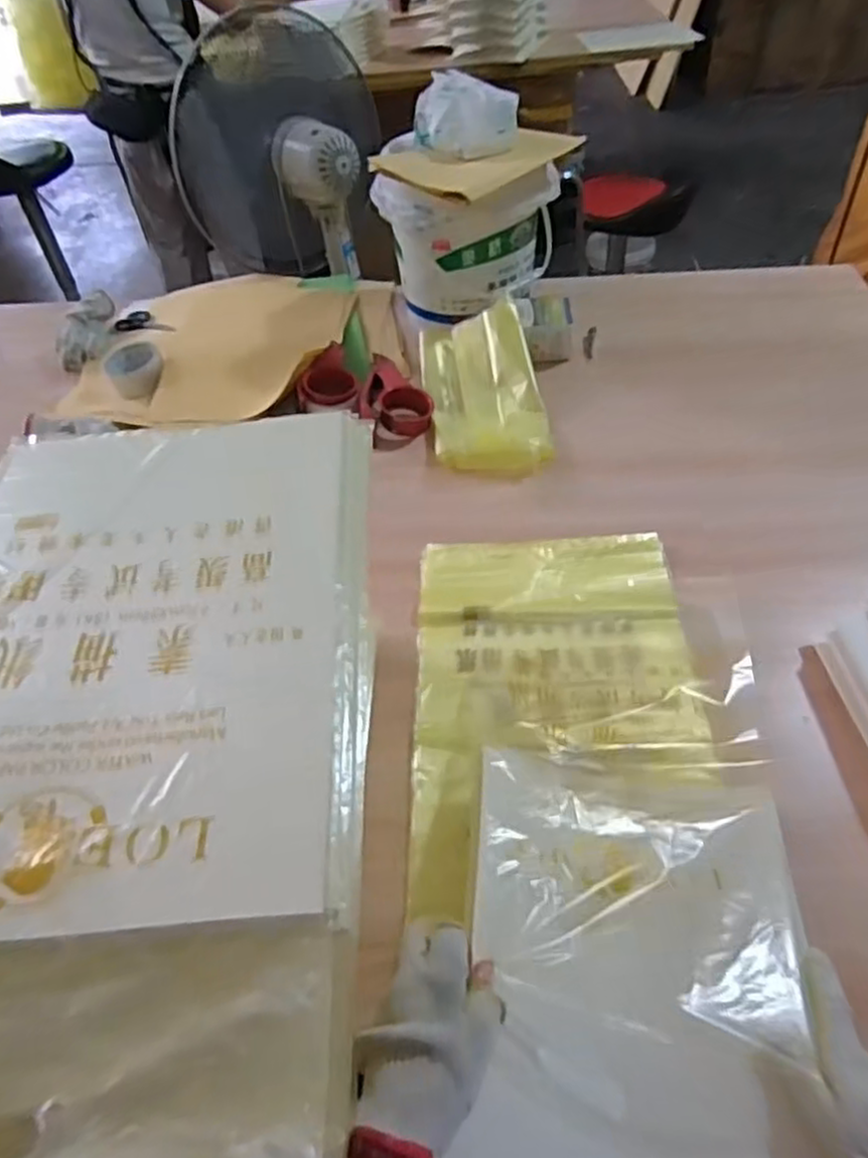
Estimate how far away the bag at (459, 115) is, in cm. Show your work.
Edges: (414, 115), (517, 115)
Real size across the view ≈ 15.5 cm
Size in the image = 517 - 414 = 103 px
Focal length ≈ 720 px
Depth = focal length * real size / size in the image = 720 * 15.5 / 103 = 108.3 cm
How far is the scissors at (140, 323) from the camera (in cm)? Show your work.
Edges: (113, 329), (175, 328)
Real size across the view ≈ 11.2 cm
Size in the image = sqrt((175 - 113)^2 + (329 - 328)^2) = 62 px
Depth = focal length * real size / size in the image = 720 * 11.2 / 62 = 130.1 cm
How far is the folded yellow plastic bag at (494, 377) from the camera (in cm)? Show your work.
Edges: (467, 320), (512, 476)
Real size across the view ≈ 24.3 cm
Size in the image = sqrt((512 - 467)^2 + (476 - 320)^2) = 162 px
Depth = focal length * real size / size in the image = 720 * 24.3 / 162 = 108.0 cm
